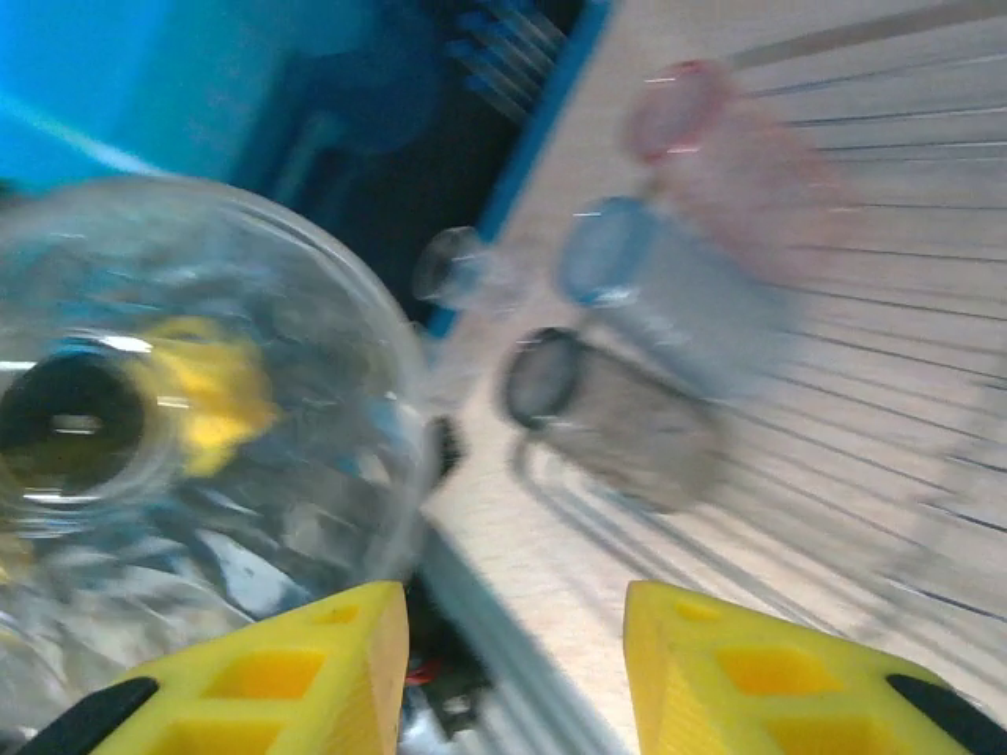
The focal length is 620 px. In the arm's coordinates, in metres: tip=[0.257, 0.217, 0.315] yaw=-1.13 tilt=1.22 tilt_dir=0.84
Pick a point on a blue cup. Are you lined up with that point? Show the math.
Blue cup: pixel (663, 291)
Going straight down, the gripper lands: right of the image
Error right in the image ≈ -0.057 m
Error up in the image ≈ 0.204 m
Image right, in the arm's axes = (cos(yaw), sin(yaw)) = (cos(-1.13), sin(-1.13)) = (0.427, -0.904)
Image up, in the arm's axes = (-sin(yaw), cos(yaw)) = (0.904, 0.427)
Move = error right × image right + error up × image up = -0.057 × (0.427, -0.904) + 0.204 × (0.904, 0.427) = (0.160, 0.139) m
Target = tip + move = (0.257, 0.217) + (0.160, 0.139) = (0.417, 0.356) m
Length of the move = √(0.160² + 0.139²) = 0.212 m
Lined up (within 0.02 m)? 0.212 ≥ 0.02, so no
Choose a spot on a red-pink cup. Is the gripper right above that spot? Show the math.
Red-pink cup: pixel (700, 134)
Going straight down, the gripper lands: right of the image
Error right in the image ≈ -0.004 m
Error up in the image ≈ 0.263 m
Image right, in the arm's axes = (cos(yaw), sin(yaw)) = (cos(-1.13), sin(-1.13)) = (0.427, -0.904)
Image up, in the arm's axes = (-sin(yaw), cos(yaw)) = (0.904, 0.427)
Move = error right × image right + error up × image up = -0.004 × (0.427, -0.904) + 0.263 × (0.904, 0.427) = (0.236, 0.116) m
Target = tip + move = (0.257, 0.217) + (0.236, 0.116) = (0.493, 0.333) m
Length of the move = √(0.236² + 0.116²) = 0.263 m
Lined up (within 0.02 m)? 0.263 ≥ 0.02, so no
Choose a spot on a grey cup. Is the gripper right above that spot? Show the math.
Grey cup: pixel (606, 411)
Going straight down, the gripper lands: right of the image
Error right in the image ≈ -0.119 m
Error up in the image ≈ 0.165 m
Image right, in the arm's axes = (cos(yaw), sin(yaw)) = (cos(-1.13), sin(-1.13)) = (0.427, -0.904)
Image up, in the arm's axes = (-sin(yaw), cos(yaw)) = (0.904, 0.427)
Move = error right × image right + error up × image up = -0.119 × (0.427, -0.904) + 0.165 × (0.904, 0.427) = (0.098, 0.178) m
Target = tip + move = (0.257, 0.217) + (0.098, 0.178) = (0.355, 0.395) m
Length of the move = √(0.098² + 0.178²) = 0.203 m
Lined up (within 0.02 m)? 0.203 ≥ 0.02, so no
